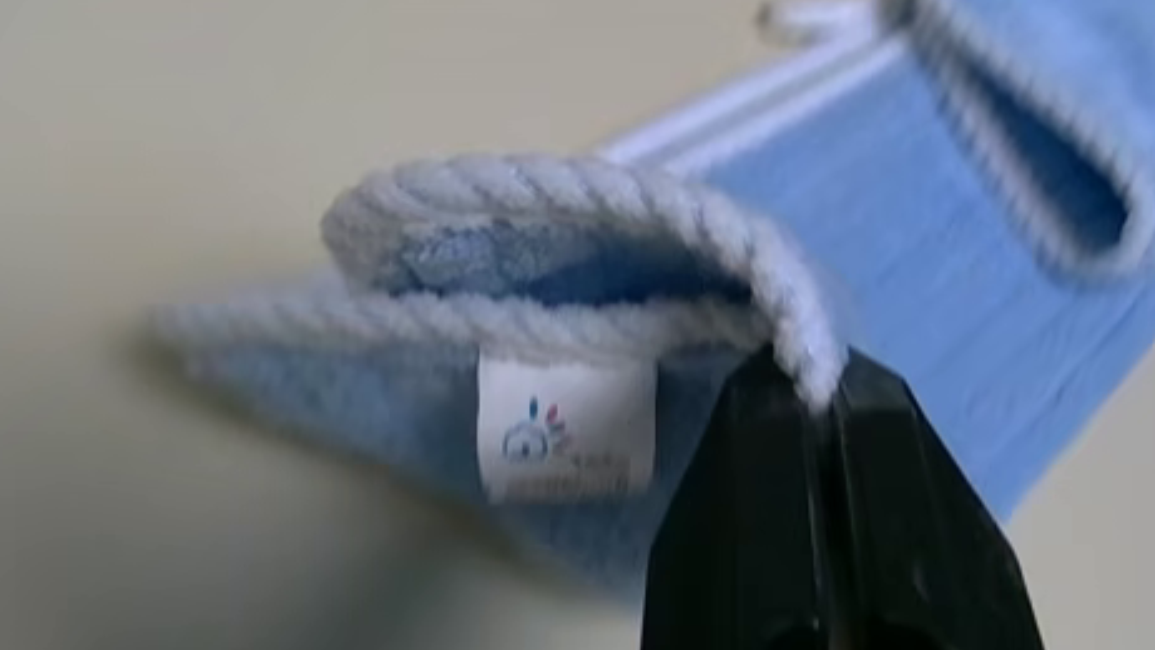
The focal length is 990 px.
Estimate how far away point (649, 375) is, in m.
0.127
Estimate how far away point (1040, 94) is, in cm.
26.0
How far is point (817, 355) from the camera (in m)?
0.109
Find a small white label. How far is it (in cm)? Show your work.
Pixel: (568, 427)
Edges: (478, 429), (654, 435)
Span in the image = √((654 - 478)² + (435 - 429)²) = 176 px
Real span ≈ 2.2 cm
Distance from the camera = focal length × real span / span in the image = 990 × 2.2 / 176 = 12.4 cm
